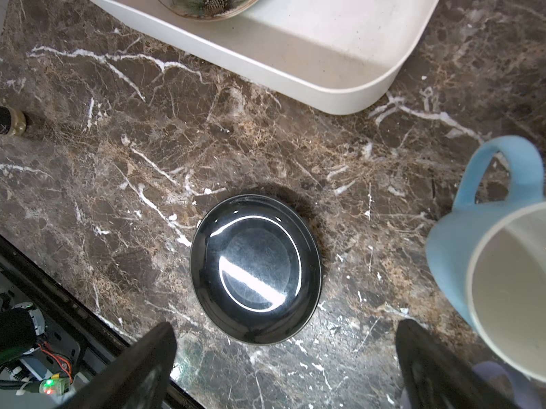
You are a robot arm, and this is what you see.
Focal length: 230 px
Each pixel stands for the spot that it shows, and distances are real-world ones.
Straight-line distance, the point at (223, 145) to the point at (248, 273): 0.142 m.
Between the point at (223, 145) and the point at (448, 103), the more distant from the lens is the point at (223, 145).
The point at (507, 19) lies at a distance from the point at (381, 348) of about 0.298 m.
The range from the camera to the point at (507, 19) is 0.181 m.
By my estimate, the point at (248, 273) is 0.265 m from the camera.
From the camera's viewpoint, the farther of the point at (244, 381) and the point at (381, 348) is the point at (244, 381).
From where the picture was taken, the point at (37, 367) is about 0.385 m away.
